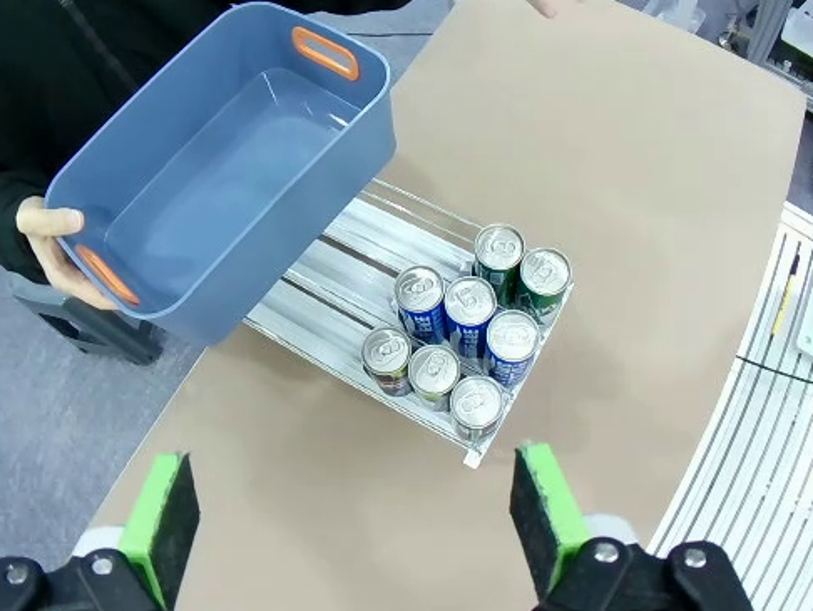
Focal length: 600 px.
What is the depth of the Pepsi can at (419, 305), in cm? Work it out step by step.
Physical size ≈ 4.3 cm
Endpoints: (399, 306), (442, 304)
Size in the image = √((442 - 399)² + (306 - 304)²) = 43 px
Depth = focal length · physical size / size in the image = 600 · 4.3 / 43 = 60.0 cm
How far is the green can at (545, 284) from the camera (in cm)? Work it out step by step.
Physical size ≈ 5.1 cm
Endpoints: (520, 272), (565, 294)
Size in the image = √((565 - 520)² + (294 - 272)²) = 50 px
Depth = focal length · physical size / size in the image = 600 · 5.1 / 50 = 61.2 cm
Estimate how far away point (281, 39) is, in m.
0.547
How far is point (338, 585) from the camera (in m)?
0.631
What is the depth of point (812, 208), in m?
1.545
